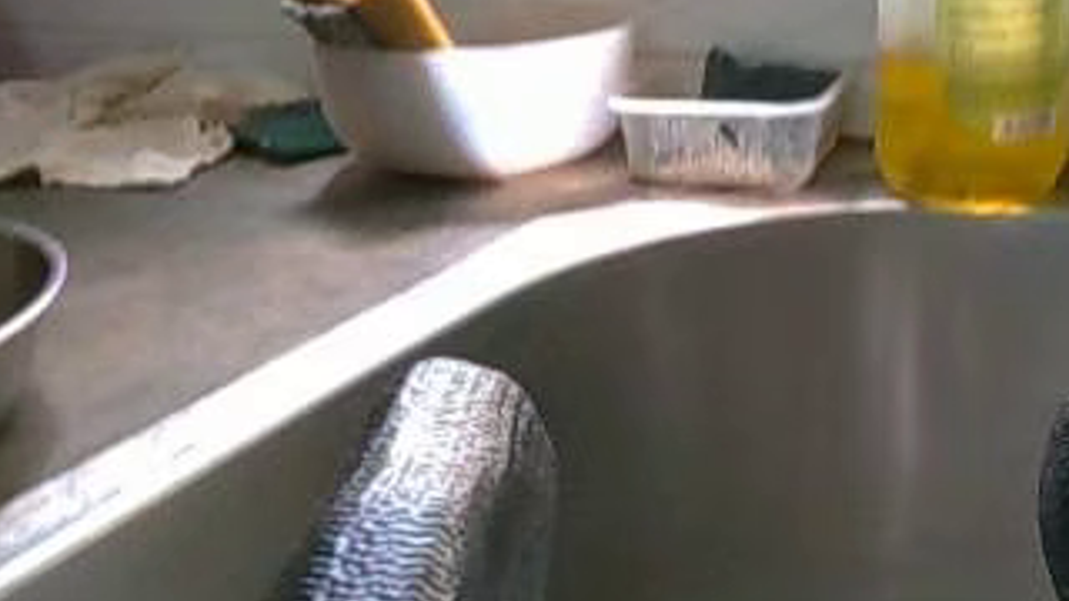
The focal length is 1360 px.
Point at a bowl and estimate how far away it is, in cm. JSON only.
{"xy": [499, 108], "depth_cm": 49.7}
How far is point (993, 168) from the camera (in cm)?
46.8
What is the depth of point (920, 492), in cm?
49.7
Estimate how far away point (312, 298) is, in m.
0.406
